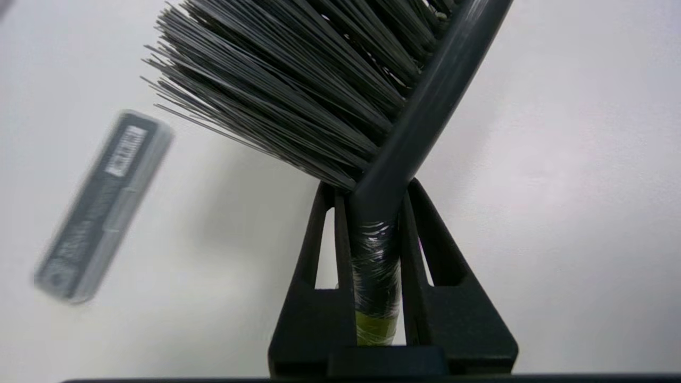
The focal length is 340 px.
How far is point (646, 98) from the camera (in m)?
0.208
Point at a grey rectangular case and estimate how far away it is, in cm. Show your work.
Location: (101, 202)
Edge pixels: (57, 298), (154, 119)
Size in pixels = √((154 - 57)² + (298 - 119)²) = 204 px
Physical size ≈ 12.9 cm
Distance from the camera = focal length · physical size / size in pixels = 340 · 12.9 / 204 = 21.5 cm
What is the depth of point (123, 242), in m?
0.233
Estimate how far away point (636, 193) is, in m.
0.197
